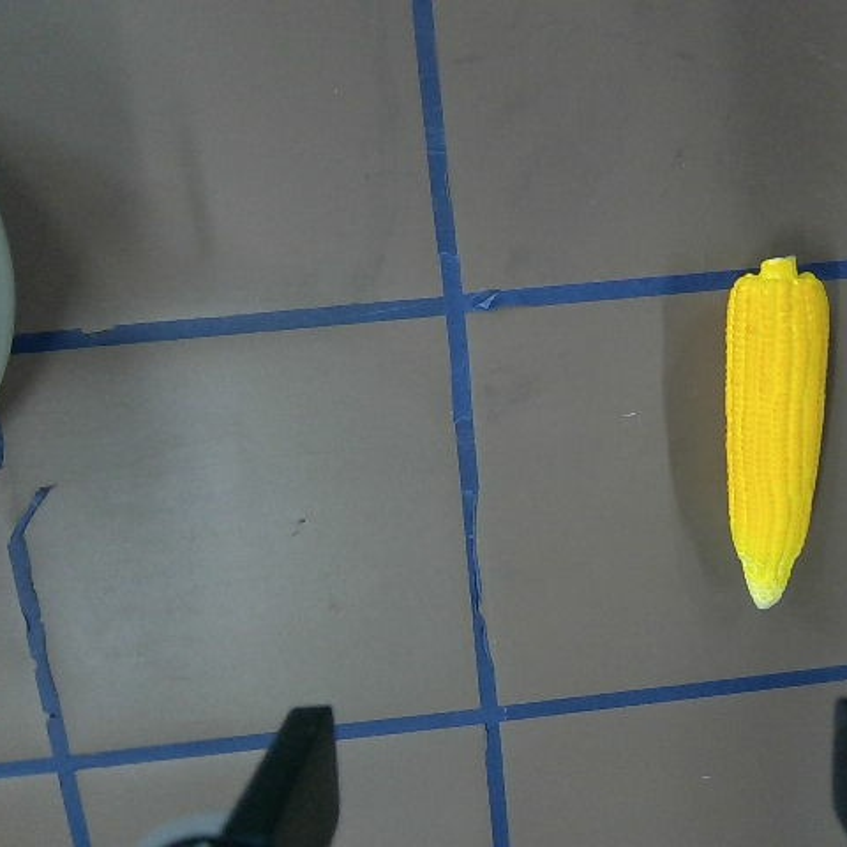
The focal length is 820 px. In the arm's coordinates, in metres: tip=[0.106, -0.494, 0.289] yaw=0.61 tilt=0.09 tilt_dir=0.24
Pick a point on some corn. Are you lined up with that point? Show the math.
Corn: at (780, 304)
Where the gripper would land: (501, 460)
Gap right in the picture ~ 0.137 m
Gap up in the picture ~ 0.081 m
Picture right, in the arm's axes = (cos(yaw), sin(yaw)) = (cos(0.61), sin(0.61)) = (0.820, 0.573)
Picture up, in the arm's axes = (-sin(yaw), cos(yaw)) = (-0.573, 0.820)
Move = gap right * picture right + gap up * picture up = 0.137 * (0.820, 0.573) + 0.081 * (-0.573, 0.820) = (0.066, 0.145) m
New position = tip + move = (0.106, -0.494) + (0.066, 0.145) = (0.172, -0.349) m
Distance to move = sqrt(0.066**2 + 0.145**2) = 0.159 m
Lined up (within 0.02 m)? 0.159 >= 0.02, so no
